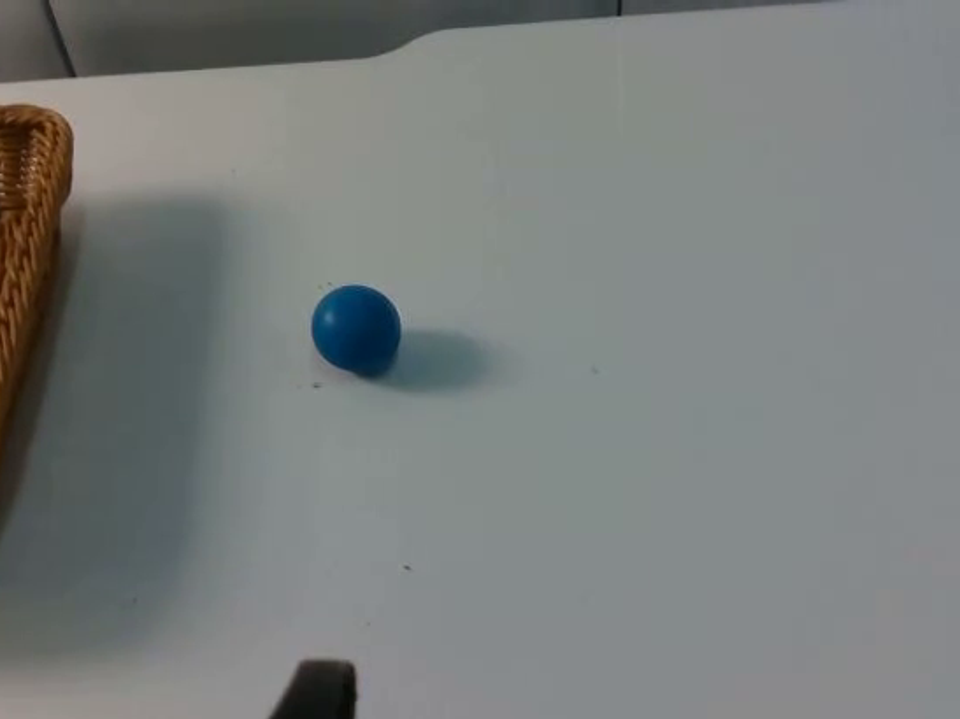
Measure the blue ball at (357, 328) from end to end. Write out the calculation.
True size: about 4.2 cm
Edges: (314, 313), (396, 343)
Apparent size = sqrt((396 - 314)^2 + (343 - 313)^2) = 87 px
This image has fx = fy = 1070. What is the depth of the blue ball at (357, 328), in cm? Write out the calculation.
Distance from the camera = focal length * true size / apparent size = 1070 * 4.2 / 87 = 51.7 cm
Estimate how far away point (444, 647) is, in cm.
42.8
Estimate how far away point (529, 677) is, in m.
0.42
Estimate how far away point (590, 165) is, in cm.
63.0
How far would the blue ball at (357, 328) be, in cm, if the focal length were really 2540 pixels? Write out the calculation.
Distance from the camera = focal length * true size / apparent size = 2540 * 4.2 / 87 = 122.6 cm
